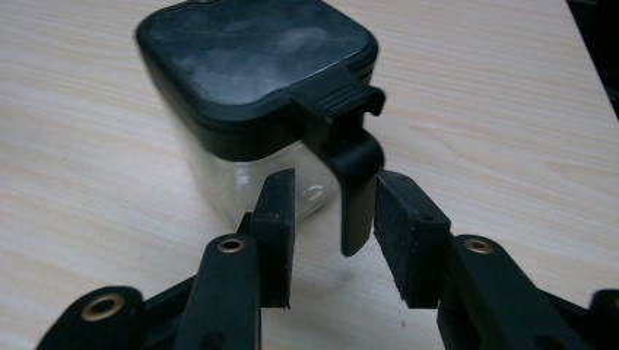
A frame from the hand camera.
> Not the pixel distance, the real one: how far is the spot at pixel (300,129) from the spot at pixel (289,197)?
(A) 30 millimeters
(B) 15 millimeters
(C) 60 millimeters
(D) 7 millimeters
A
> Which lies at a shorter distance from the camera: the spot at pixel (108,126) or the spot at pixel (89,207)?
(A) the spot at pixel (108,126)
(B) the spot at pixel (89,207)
B
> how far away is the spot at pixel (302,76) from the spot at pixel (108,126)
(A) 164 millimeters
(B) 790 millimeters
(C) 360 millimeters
A
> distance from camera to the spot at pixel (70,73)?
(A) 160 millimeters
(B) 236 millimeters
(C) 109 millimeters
B
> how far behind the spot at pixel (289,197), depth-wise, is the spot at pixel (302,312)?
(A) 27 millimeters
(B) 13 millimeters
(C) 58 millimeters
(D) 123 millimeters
C
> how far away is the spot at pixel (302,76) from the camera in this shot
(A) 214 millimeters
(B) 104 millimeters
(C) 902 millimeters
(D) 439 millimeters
B
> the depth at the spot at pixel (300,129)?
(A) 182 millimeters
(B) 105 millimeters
B
